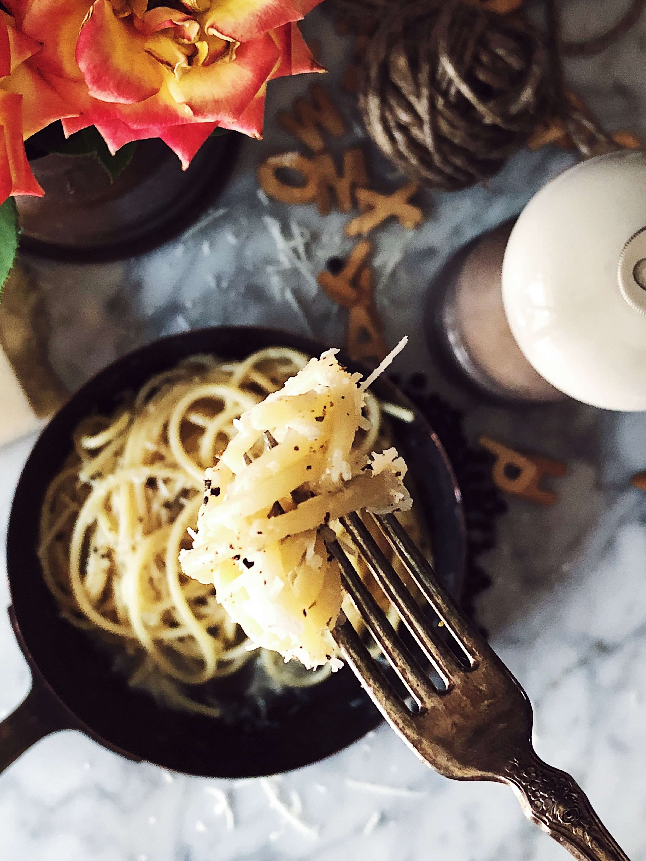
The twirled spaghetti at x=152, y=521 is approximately 124 millimeters in width.
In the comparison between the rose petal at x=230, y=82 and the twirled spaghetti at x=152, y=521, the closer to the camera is the rose petal.
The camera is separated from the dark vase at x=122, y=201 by 428 millimeters.
